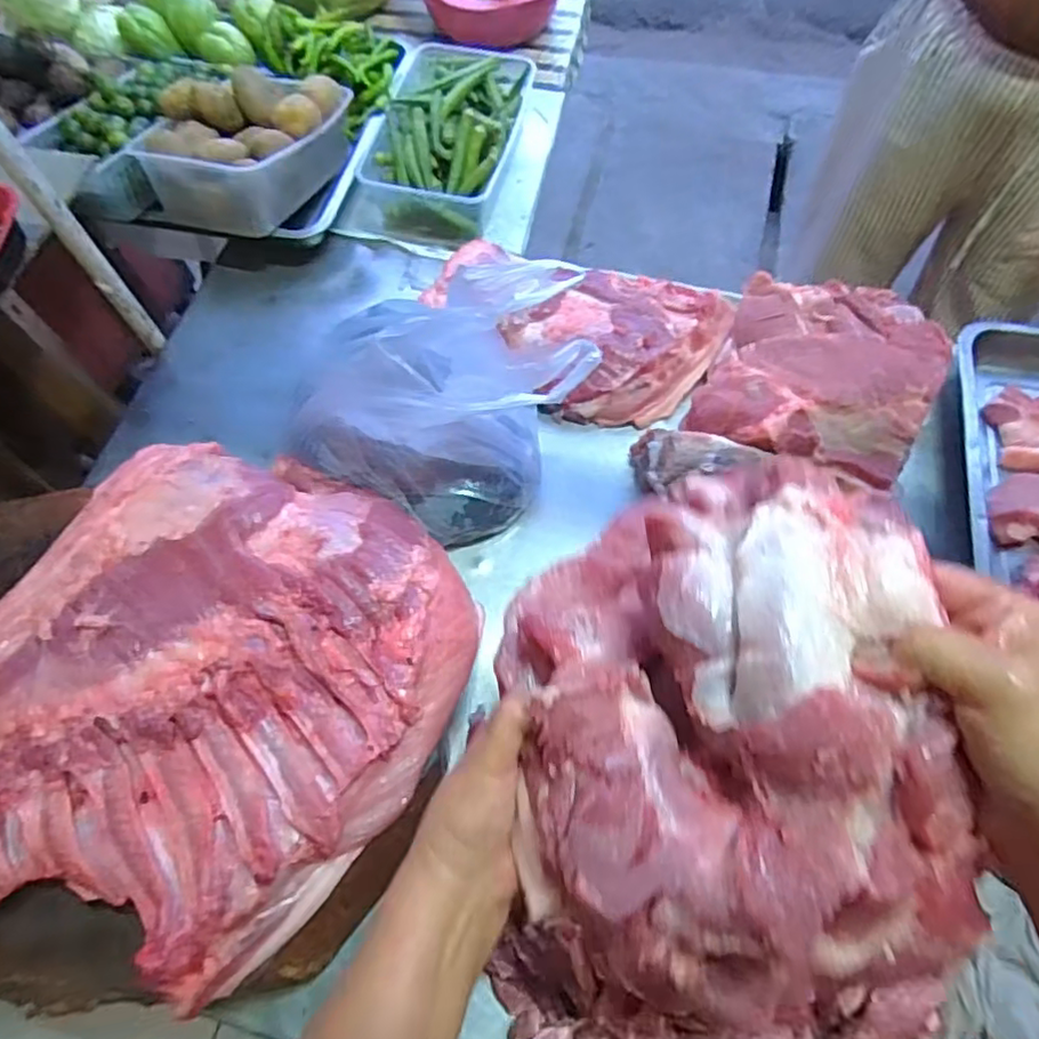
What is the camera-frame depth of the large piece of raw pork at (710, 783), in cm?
33.3
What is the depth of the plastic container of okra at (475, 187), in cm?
85.7
